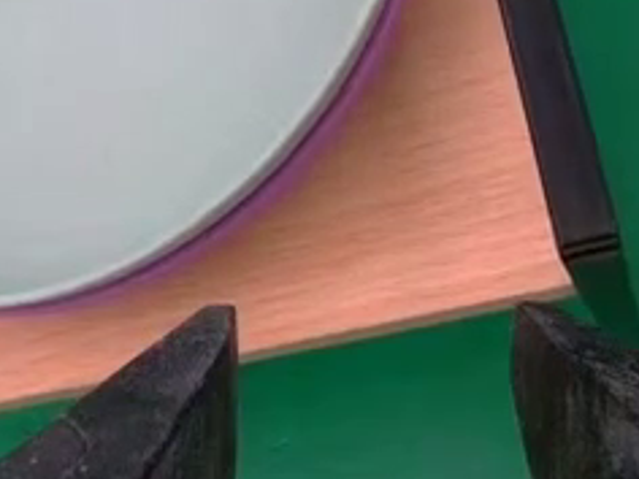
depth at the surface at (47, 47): 25 cm
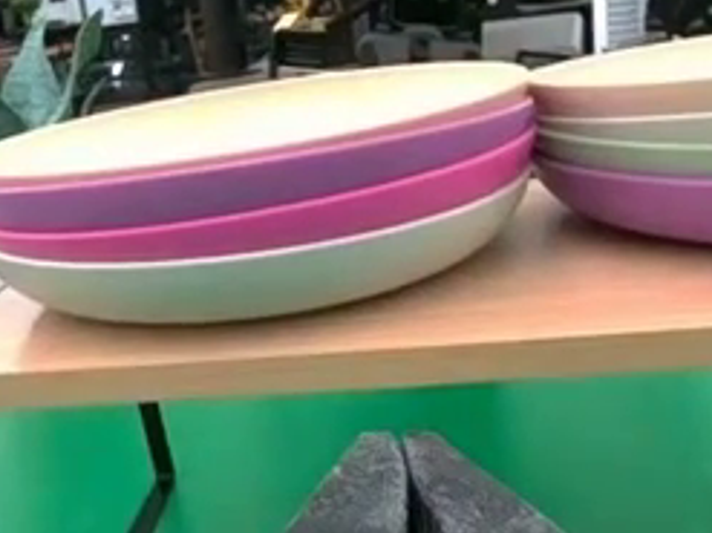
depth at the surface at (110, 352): 28 cm
